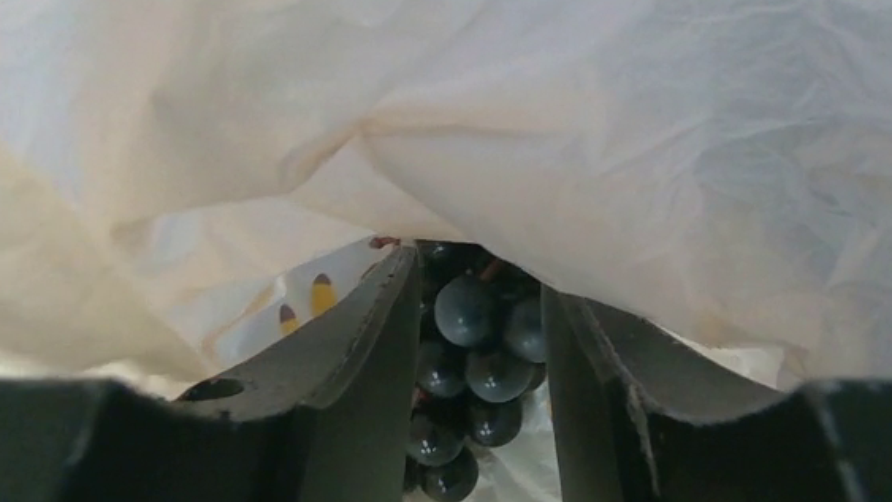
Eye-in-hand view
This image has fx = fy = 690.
Operator: Camera directions only: what left/right, up/down and forward/back move takes the dark round fruit at pixel (496, 369) to the dark purple fruit at pixel (491, 417)? Report lengths in inches. Use signs: + is left and up and forward. Format: JSON
Robot: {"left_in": 0.0, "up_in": -0.6, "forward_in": 0.4}
Operator: Looking at the gripper camera image, is the dark round fruit at pixel (496, 369) narrower than 2 inches? Format: JSON
Robot: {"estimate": true}
